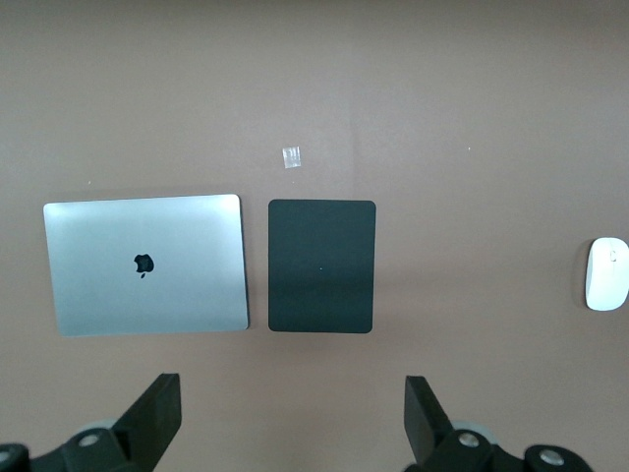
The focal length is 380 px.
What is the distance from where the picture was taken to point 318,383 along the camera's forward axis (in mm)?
612

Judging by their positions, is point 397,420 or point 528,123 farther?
point 397,420

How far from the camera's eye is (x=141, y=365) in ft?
2.018

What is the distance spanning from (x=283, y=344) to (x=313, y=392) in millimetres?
93

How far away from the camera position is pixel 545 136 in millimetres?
562

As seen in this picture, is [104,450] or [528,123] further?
[528,123]

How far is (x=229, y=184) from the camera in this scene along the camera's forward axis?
22.85 inches

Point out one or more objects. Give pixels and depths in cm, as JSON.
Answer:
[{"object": "mouse", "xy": [606, 273], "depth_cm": 57.5}, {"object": "laptop", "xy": [145, 265], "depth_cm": 58.6}]

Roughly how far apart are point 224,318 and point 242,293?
0.160 ft

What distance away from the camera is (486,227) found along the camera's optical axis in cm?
57.9

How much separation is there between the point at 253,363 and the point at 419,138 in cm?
43.5

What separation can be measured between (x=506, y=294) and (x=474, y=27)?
401mm

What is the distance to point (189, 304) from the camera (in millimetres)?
591

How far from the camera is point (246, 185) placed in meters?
0.580

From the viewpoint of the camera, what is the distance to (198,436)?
2.056ft

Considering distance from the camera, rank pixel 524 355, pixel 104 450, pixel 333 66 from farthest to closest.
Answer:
1. pixel 524 355
2. pixel 333 66
3. pixel 104 450

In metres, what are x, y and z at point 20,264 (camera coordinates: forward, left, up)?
(0.601, 0.474, -0.038)

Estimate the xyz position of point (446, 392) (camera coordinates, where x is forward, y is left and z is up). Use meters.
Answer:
(0.609, -0.208, -0.245)
